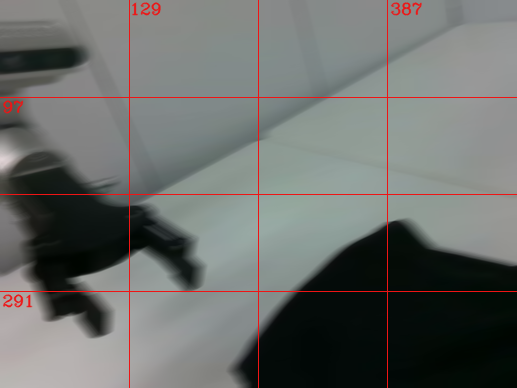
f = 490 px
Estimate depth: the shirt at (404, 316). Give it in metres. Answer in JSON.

{"estimate_m": 0.411}

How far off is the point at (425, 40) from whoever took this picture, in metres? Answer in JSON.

{"estimate_m": 1.128}

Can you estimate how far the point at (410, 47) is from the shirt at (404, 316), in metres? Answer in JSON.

{"estimate_m": 0.854}

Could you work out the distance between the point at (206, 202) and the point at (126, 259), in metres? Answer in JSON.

{"estimate_m": 0.149}

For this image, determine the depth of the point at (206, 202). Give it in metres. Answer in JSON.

{"estimate_m": 0.747}

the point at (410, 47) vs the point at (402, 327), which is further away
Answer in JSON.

{"estimate": "point at (410, 47)"}

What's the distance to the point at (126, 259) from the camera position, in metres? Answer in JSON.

{"estimate_m": 0.664}

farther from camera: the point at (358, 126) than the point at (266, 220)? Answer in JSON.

{"estimate": true}

